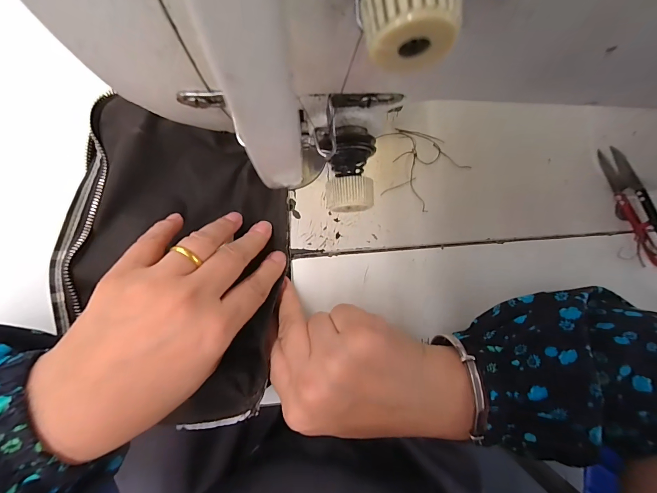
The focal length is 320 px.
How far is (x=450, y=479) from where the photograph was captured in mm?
376

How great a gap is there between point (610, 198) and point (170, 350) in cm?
34.9

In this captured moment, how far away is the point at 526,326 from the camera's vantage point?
199 millimetres

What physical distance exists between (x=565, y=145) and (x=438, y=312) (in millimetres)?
176

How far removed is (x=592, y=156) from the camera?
0.875ft

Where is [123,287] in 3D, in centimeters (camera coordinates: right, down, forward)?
(-10.8, 2.1, 17.1)

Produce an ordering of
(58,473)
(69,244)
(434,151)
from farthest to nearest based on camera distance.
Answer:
(434,151)
(69,244)
(58,473)

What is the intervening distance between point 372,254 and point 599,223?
19.8 centimetres

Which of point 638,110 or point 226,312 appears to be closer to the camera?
point 226,312

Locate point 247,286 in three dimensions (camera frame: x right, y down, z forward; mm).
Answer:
(-52, 26, 208)

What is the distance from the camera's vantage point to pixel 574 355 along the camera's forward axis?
17.7 centimetres

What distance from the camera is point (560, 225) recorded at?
0.269 metres

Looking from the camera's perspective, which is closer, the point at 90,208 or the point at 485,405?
the point at 485,405

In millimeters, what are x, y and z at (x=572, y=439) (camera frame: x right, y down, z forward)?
(132, 105, 174)

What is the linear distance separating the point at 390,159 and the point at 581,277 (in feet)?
0.615

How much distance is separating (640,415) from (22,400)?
1.058 ft

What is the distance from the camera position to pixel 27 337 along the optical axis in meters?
0.185

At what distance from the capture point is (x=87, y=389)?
0.157 metres

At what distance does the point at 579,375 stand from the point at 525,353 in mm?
27

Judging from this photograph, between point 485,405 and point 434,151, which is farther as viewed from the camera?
point 434,151

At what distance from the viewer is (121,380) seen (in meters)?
0.161

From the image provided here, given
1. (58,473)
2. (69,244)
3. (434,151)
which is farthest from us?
(434,151)

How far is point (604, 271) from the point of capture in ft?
0.898
